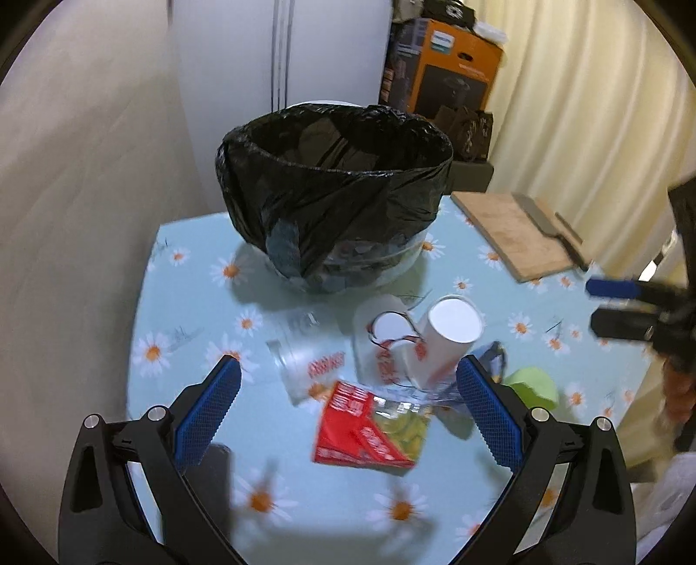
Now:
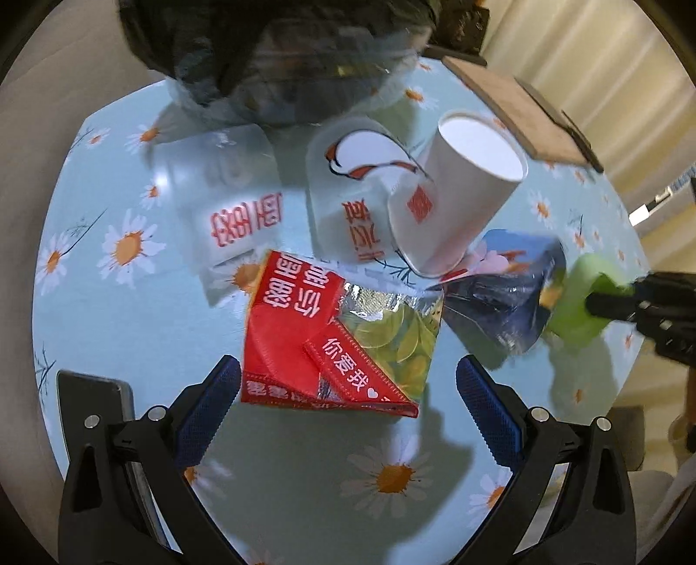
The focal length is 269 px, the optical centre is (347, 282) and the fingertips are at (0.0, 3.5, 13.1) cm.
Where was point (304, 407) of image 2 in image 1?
[349, 464]
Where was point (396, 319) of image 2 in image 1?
[405, 417]
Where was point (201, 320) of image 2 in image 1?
[288, 414]
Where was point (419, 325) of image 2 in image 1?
[417, 421]
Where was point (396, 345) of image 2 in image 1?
[404, 431]
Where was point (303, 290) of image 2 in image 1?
[353, 401]
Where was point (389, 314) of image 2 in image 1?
[401, 414]
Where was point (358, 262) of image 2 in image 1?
[383, 384]
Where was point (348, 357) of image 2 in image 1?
[376, 437]
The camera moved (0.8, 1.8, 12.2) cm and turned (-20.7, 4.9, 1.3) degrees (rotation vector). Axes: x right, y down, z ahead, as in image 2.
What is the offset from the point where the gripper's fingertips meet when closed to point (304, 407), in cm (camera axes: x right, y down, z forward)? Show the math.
Same point in image 1: (349, 464)
Lens distortion: too large to triangulate
Depth by eye ≈ 13.3 cm
Right of the camera ≈ -2.3 cm
Down from the camera ≈ 6.8 cm
Offset = (right, down, depth) - fingertips = (-2.3, 6.8, 13.3) - (0.0, 3.5, 13.1) = (-2.3, 3.3, 0.2) cm
Between the fingers? no
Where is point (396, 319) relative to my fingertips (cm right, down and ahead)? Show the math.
Same point in image 1: (405, 417)
Lens distortion: too large to triangulate
Depth by eye ≈ 14.5 cm
Right of the camera = (x - centre x) × depth / focal length = (396 - 347) × 14.5 / 269 = 2.6 cm
Down from the camera = (y - centre y) × depth / focal length = (319 - 282) × 14.5 / 269 = 2.0 cm
Offset = (right, down, depth) - fingertips = (2.6, 2.0, 14.5) - (0.0, 3.5, 13.1) = (2.6, -1.5, 1.4) cm
Between the fingers? no
